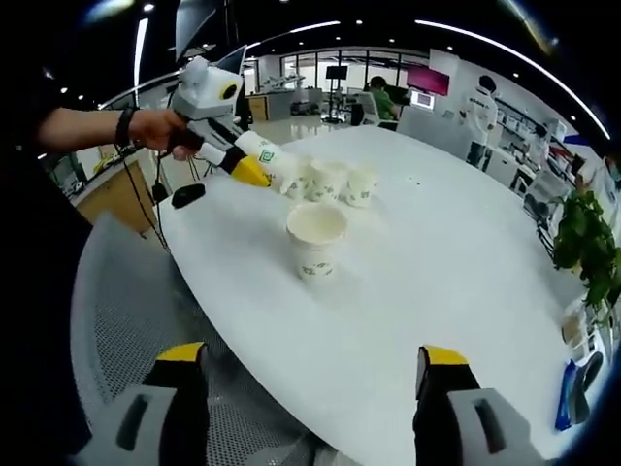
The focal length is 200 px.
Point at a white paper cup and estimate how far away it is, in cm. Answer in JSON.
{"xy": [315, 225], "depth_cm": 24.0}
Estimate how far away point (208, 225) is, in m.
0.386
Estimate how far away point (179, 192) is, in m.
0.452
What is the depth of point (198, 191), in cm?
46.4
